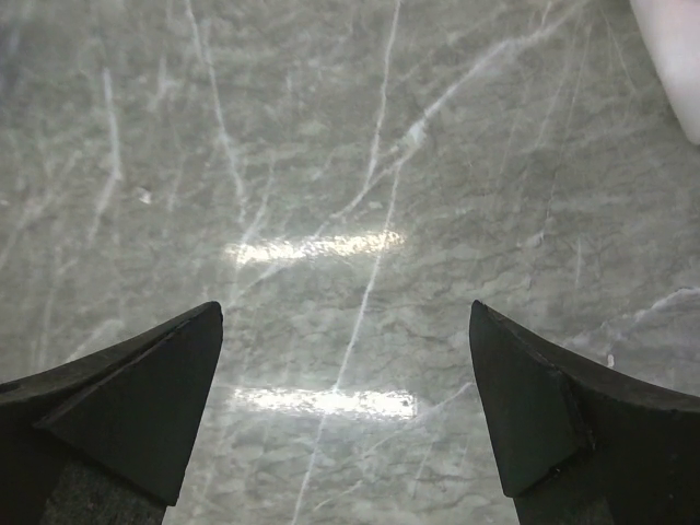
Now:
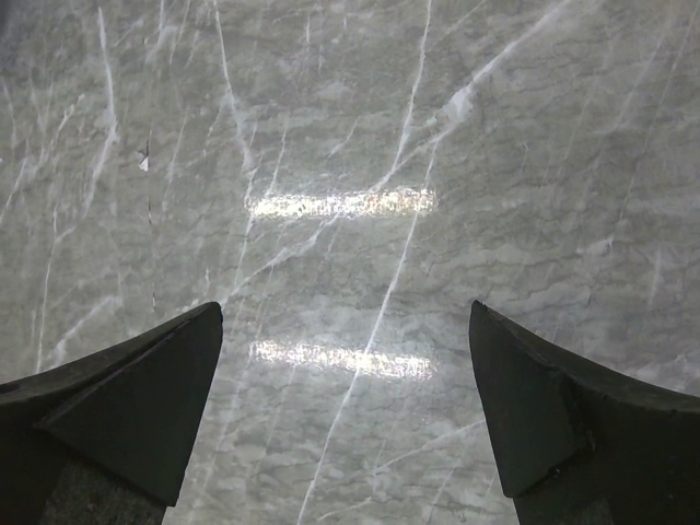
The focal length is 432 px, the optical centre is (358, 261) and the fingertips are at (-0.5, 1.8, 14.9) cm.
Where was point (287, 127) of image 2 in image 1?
[274, 159]
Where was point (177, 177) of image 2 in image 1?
[177, 207]
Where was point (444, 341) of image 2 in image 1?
[416, 330]
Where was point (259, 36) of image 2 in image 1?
[248, 87]
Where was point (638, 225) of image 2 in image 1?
[561, 221]
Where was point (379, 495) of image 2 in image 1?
[368, 477]
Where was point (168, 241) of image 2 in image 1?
[169, 264]
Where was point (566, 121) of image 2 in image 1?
[499, 144]
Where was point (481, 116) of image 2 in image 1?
[434, 143]
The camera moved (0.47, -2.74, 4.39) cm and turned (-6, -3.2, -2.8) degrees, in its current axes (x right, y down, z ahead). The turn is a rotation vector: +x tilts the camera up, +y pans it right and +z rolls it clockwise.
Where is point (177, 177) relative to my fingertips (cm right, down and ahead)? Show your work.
Match in image 1: (177, 207)
Lens distortion: small
With the camera's turn undone = (177, 207) rotated by (6, 3.2, 2.8) degrees = (205, 154)
Disparity in x = 205 − 177 = 28 px
Pixels from centre = 205 − 358 = -153 px
Depth = (focal length × move right − pixels from centre × move ahead) / disparity = (432 × 0.47 − (-153) × 4.39) / 28 = (203.04 − (-671.67)) / 28 = 874.71 / 28 = 31.2 cm
Right of the camera = (x − centre x) × depth / focal length = (177 − 358) × 31.2 / 432 = -13.1 cm
Down from the camera = (y − centre y) × depth / focal length = (177 − 261) × 31.2 / 432 = -6.1 cm
Offset = (right, down, depth) − fingertips = (-13.1, -6.1, 31.2) − (-0.5, 1.8, 14.9) = (-12.6, -7.9, 16.3) cm
Is that point where the fingertips would close? no
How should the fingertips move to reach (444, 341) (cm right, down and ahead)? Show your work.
Match in image 1: (416, 330)
Lens distortion: small
With the camera's turn undone = (416, 330) rotated by (6, 3.2, 2.8) degrees = (438, 288)
Disparity in y = 288 − 341 = -53 px
Pixels from centre = 288 − 261 = 27 px
Depth = (focal length × move down − pixels from centre × move ahead) / disparity = (432 × (-2.74) − 27 × 4.39) / (-53) = (-1183.68 − 118.53) / (-53) = -1302.21 / (-53) = 24.6 cm
Right of the camera = (x − centre x) × depth / focal length = (444 − 358) × 24.6 / 432 = 4.9 cm
Down from the camera = (y − centre y) × depth / focal length = (341 − 261) × 24.6 / 432 = 4.6 cm
Offset = (right, down, depth) − fingertips = (4.9, 4.6, 24.6) − (-0.5, 1.8, 14.9) = (5.4, 2.8, 9.7) cm
Is that point where the fingertips would close? no
